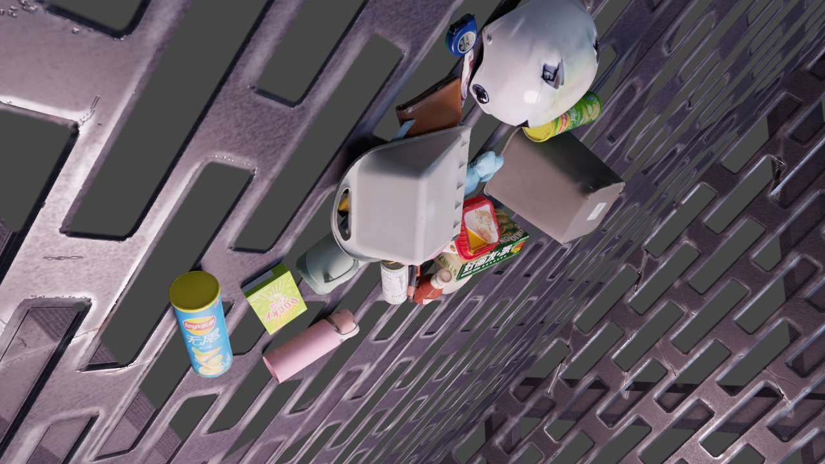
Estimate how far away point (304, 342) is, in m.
1.183
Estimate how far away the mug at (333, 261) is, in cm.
102.6
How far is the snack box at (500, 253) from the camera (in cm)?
137.0
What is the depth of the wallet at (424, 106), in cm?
98.4
